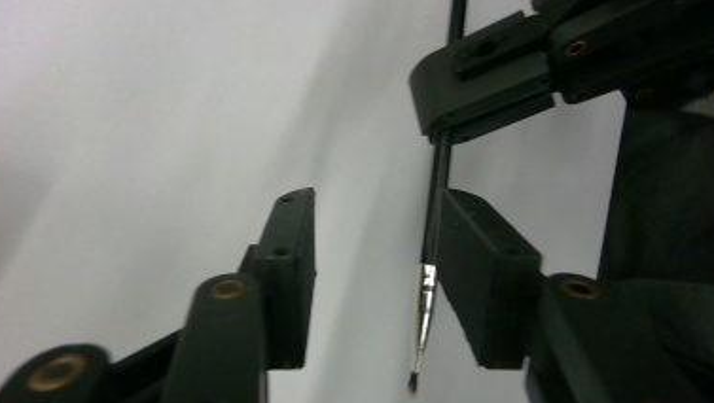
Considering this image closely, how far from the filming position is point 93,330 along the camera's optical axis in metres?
0.172

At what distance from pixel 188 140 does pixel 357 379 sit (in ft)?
0.448

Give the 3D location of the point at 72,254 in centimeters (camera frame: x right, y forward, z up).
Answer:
(-12.6, 17.7, -2.3)

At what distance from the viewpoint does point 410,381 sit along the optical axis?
184 mm

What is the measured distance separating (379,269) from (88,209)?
5.39 inches

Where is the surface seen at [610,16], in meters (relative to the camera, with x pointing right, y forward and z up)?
(0.069, 0.112, 0.050)

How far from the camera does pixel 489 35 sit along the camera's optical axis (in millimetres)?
121

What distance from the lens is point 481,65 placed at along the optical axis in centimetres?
12.4

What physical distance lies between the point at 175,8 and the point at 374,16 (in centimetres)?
10.7

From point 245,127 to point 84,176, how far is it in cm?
7.7

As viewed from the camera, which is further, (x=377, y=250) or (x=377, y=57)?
(x=377, y=57)

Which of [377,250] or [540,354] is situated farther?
[377,250]

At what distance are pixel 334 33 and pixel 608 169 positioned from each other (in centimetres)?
16.7

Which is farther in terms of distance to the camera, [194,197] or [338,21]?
[338,21]

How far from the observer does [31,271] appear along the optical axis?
173 mm

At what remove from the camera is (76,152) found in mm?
188

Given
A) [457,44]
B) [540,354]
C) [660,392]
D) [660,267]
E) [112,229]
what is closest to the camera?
[660,392]

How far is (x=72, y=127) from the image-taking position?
0.190m

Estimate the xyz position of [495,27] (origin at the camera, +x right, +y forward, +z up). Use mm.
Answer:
(41, 122, 52)

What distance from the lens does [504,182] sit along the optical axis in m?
0.216

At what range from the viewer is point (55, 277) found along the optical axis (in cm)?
17.4

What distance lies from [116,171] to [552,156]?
8.71 inches

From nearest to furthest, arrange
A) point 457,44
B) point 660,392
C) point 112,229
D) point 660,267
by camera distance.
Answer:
1. point 660,392
2. point 457,44
3. point 112,229
4. point 660,267
